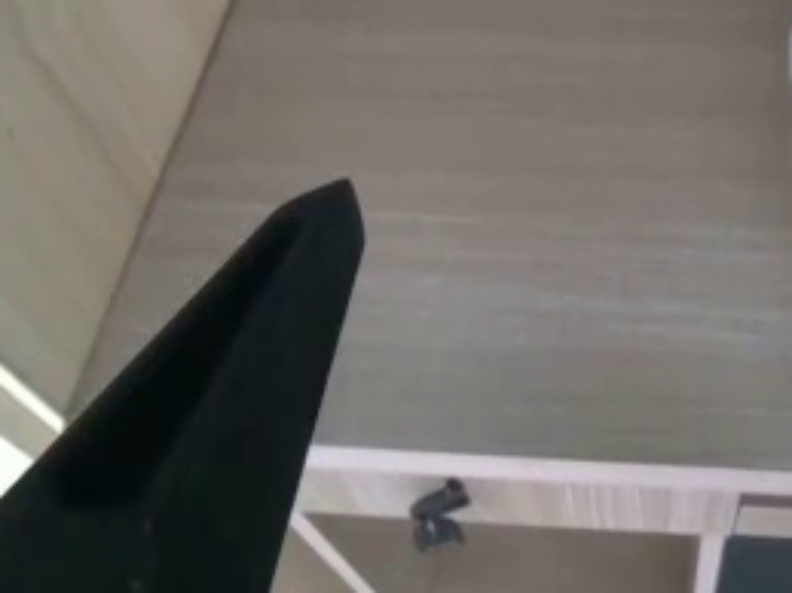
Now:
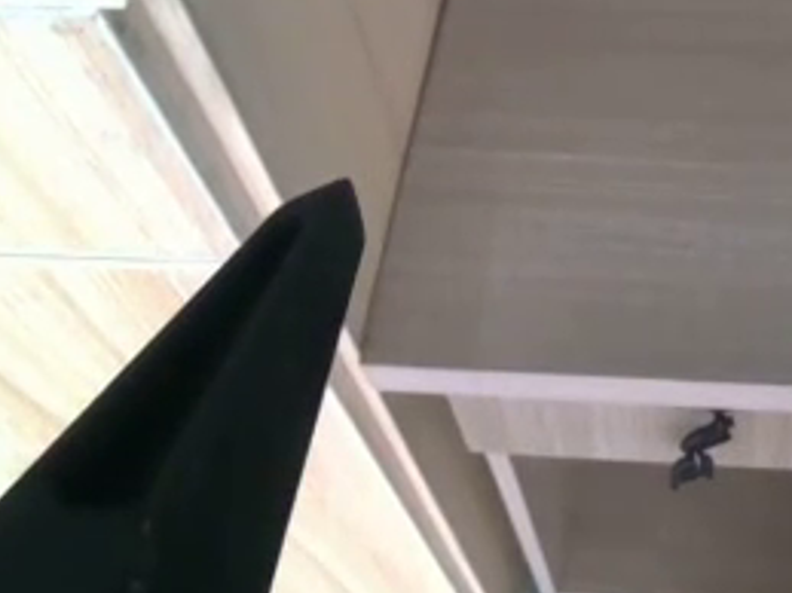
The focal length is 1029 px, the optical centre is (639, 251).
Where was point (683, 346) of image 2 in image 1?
[398, 413]
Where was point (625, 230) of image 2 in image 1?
[359, 288]
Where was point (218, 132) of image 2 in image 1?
out of view
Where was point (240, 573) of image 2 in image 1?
on the gripper
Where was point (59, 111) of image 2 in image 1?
out of view
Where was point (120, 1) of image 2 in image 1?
out of view
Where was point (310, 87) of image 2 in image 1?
out of view
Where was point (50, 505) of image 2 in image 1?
on the gripper
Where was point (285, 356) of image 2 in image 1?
on the gripper
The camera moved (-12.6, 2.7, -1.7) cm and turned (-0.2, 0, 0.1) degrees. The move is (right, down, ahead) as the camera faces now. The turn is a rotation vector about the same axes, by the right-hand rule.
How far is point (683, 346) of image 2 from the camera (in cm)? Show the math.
Same point in image 1: (398, 413)
Lens distortion: small
Corrected for the turn = (398, 413) rotated by (0.2, 0, -0.1) degrees = (398, 410)
Parallax in x = 398 - 683 = -285 px
Pixels from centre = 398 - 639 = -241 px
Depth = (focal length * move right - pixels from centre * move ahead) / parallax = (1029 * (-12.6) - (-241) * (-1.7)) / (-285) = (-12965.4 - 409.7) / (-285) = -13375.1 / (-285) = 46.9 cm
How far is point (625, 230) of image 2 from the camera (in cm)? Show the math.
Same point in image 1: (359, 288)
Lens distortion: small
Corrected for the turn = (359, 288) rotated by (0.2, 0, -0.1) degrees = (359, 285)
Parallax in x = 359 - 625 = -266 px
Pixels from centre = 359 - 639 = -280 px
Depth = (focal length * move right - pixels from centre * move ahead) / parallax = (1029 * (-12.6) - (-280) * (-1.7)) / (-266) = (-12965.4 - 476) / (-266) = -13441.4 / (-266) = 50.5 cm
